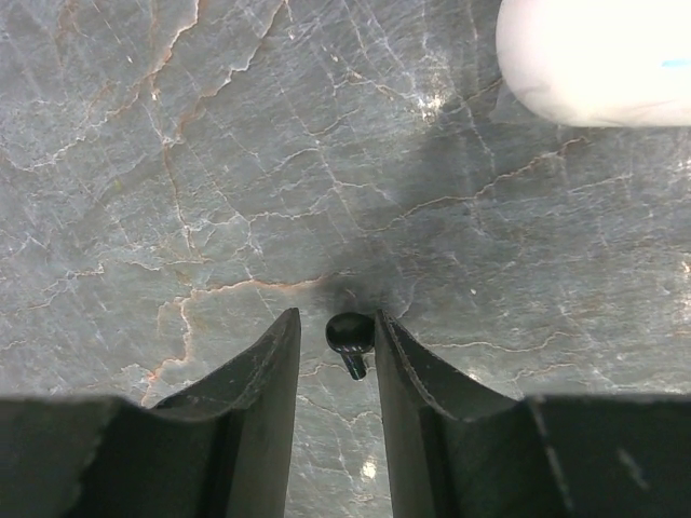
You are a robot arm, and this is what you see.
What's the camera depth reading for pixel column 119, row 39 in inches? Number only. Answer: 5.8
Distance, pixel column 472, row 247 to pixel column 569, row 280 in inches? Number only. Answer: 1.1
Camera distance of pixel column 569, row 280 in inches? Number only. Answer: 4.7
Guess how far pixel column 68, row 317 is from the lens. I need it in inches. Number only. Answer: 9.6
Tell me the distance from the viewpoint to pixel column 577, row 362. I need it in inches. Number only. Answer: 5.1
